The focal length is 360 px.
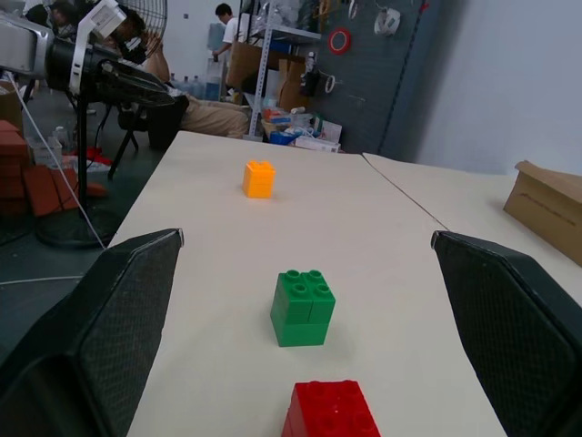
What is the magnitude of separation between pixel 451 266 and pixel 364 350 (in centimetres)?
17.3

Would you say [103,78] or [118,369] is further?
[103,78]

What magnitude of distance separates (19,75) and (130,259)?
421mm

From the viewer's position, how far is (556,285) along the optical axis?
0.216 ft

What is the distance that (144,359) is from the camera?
74 mm

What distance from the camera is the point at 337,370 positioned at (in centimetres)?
22.6

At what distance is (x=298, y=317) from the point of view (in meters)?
0.228

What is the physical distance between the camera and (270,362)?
0.729 ft

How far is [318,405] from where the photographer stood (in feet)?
0.501

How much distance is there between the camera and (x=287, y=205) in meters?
0.461

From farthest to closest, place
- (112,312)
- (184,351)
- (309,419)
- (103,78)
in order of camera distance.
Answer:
(103,78)
(184,351)
(309,419)
(112,312)

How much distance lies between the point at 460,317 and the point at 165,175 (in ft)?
1.443

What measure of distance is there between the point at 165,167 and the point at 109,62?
148 mm

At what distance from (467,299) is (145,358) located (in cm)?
7.3

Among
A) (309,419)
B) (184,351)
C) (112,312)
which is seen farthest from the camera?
(184,351)

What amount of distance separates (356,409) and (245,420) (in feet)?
0.204

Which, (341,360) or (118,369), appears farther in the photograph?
(341,360)

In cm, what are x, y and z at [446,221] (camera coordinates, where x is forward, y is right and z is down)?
(51.3, 22.9, 0.8)

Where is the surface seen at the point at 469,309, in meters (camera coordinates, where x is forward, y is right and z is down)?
(0.082, 0.042, 0.021)

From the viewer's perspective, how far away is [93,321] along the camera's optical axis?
0.187ft

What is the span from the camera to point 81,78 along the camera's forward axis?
0.389 metres

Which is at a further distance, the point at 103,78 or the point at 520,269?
the point at 103,78

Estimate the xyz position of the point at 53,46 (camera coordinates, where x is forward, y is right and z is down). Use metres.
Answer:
(0.375, -0.246, -0.179)
